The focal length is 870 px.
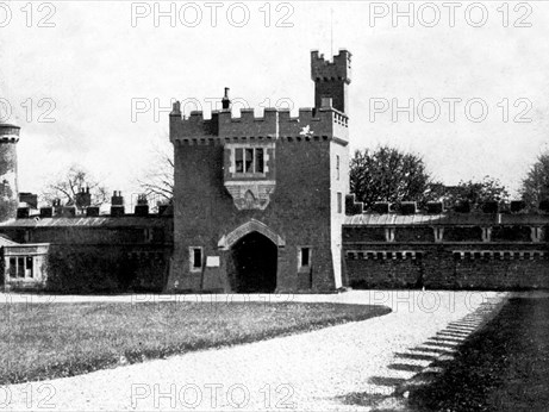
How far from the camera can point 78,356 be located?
1888 centimetres

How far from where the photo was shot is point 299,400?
1461 cm

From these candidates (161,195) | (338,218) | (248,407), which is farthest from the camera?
(161,195)

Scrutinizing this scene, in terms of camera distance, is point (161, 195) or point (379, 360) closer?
point (379, 360)

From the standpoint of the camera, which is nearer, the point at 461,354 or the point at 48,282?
the point at 461,354

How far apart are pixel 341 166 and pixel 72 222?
48.5ft

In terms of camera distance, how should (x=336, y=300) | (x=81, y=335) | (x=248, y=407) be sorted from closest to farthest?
(x=248, y=407) < (x=81, y=335) < (x=336, y=300)

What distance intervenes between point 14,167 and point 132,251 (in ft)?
37.5

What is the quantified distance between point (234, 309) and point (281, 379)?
44.8ft

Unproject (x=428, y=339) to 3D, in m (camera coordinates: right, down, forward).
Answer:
(3.90, 3.40, 22.26)

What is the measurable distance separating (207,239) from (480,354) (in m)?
22.7

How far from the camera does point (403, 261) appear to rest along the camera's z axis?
4146 centimetres

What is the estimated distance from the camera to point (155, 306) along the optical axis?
3135 cm

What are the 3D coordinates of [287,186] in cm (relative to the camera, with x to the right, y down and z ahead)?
(60, -90, 3991)

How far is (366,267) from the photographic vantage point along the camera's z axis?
4181 cm

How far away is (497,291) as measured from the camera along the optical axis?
39.8 metres

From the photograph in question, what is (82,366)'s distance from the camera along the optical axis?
1776 centimetres

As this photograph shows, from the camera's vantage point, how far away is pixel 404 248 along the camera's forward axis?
136 feet

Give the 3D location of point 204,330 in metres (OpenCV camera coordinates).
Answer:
(-1.91, 3.39, 23.67)

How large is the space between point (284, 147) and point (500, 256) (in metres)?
11.2

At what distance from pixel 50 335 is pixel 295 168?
19030mm

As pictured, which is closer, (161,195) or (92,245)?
(92,245)

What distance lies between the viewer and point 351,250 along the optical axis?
41.9 metres
